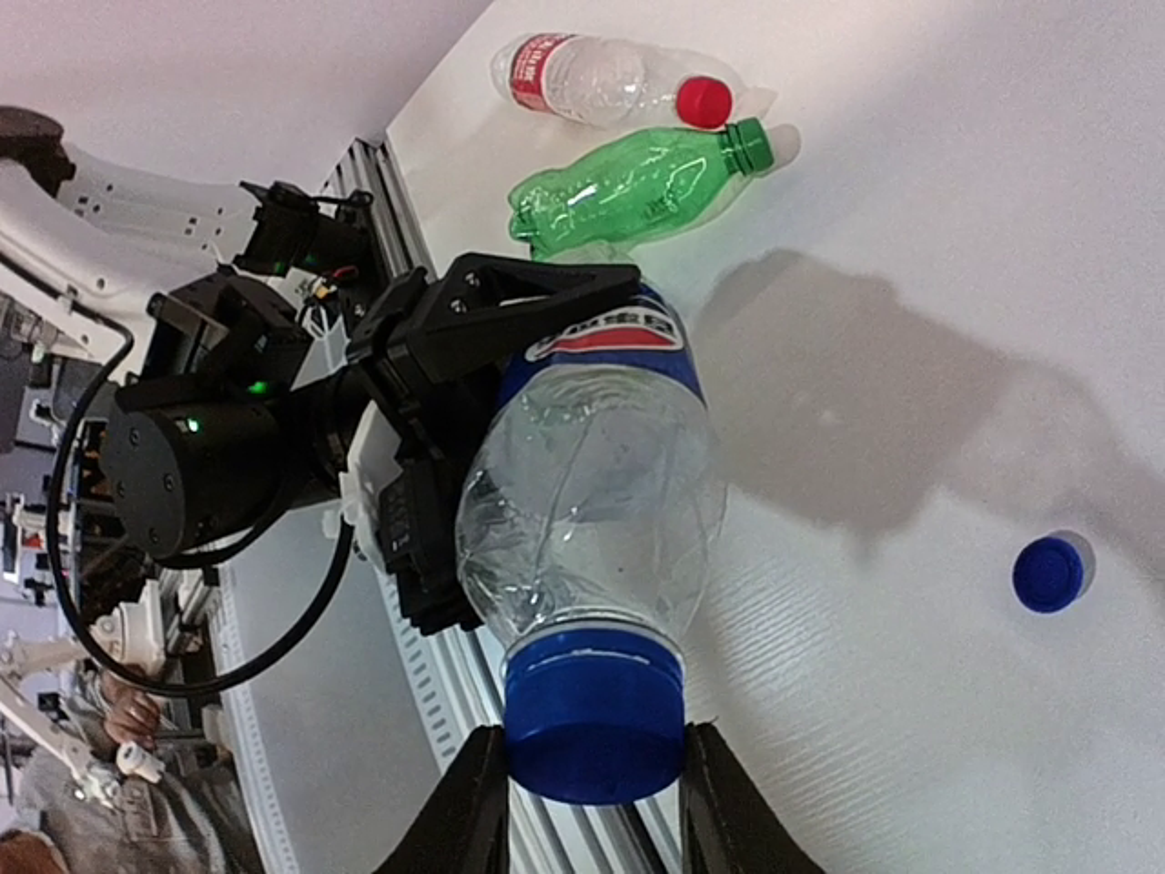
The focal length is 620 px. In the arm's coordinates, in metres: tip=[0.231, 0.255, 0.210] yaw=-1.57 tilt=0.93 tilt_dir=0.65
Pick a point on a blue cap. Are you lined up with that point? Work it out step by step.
Blue cap: at (592, 692)
Where the gripper would land if lowered vertically: (593, 755)
Offset right in the picture ~ 0.008 m
Offset up in the picture ~ 0.013 m
Picture right, in the arm's axes = (cos(yaw), sin(yaw)) = (cos(-1.57), sin(-1.57)) = (0.001, -1.000)
Picture up, in the arm's axes = (-sin(yaw), cos(yaw)) = (1.000, 0.001)
Move = offset right * picture right + offset up * picture up = 0.008 * (0.001, -1.000) + 0.013 * (1.000, 0.001) = (0.013, -0.008) m
Goal = tip + move = (0.231, 0.255) + (0.013, -0.008) = (0.244, 0.247) m
Distance to move = sqrt(0.013**2 + (-0.008)**2) = 0.015 m
Lined up (within 0.02 m)? 0.015 < 0.02, so yes
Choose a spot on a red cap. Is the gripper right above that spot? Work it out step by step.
Red cap: at (701, 99)
Where the gripper would land if lowered vertically: (593, 755)
Offset right in the picture ~ -0.040 m (measured in the arm's xy plane; from this camera angle, the point appears right of the landing spot)
Offset up in the picture ~ 0.289 m
Picture right, in the arm's axes = (cos(yaw), sin(yaw)) = (cos(-1.57), sin(-1.57)) = (0.001, -1.000)
Picture up, in the arm's axes = (-sin(yaw), cos(yaw)) = (1.000, 0.001)
Move = offset right * picture right + offset up * picture up = -0.040 * (0.001, -1.000) + 0.289 * (1.000, 0.001) = (0.289, 0.040) m
Goal = tip + move = (0.231, 0.255) + (0.289, 0.040) = (0.520, 0.295) m
Distance to move = sqrt(0.289**2 + 0.040**2) = 0.292 m
Lined up (within 0.02 m)? 0.292 >= 0.02, so no
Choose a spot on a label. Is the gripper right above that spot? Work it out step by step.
Label: at (528, 68)
Where the gripper would land if lowered vertically: (593, 755)
Offset right in the picture ~ -0.158 m
Offset up in the picture ~ 0.383 m
Picture right, in the arm's axes = (cos(yaw), sin(yaw)) = (cos(-1.57), sin(-1.57)) = (0.001, -1.000)
Picture up, in the arm's axes = (-sin(yaw), cos(yaw)) = (1.000, 0.001)
Move = offset right * picture right + offset up * picture up = -0.158 * (0.001, -1.000) + 0.383 * (1.000, 0.001) = (0.383, 0.158) m
Goal = tip + move = (0.231, 0.255) + (0.383, 0.158) = (0.614, 0.413) m
Distance to move = sqrt(0.383**2 + 0.158**2) = 0.414 m
Lined up (within 0.02 m)? 0.414 >= 0.02, so no
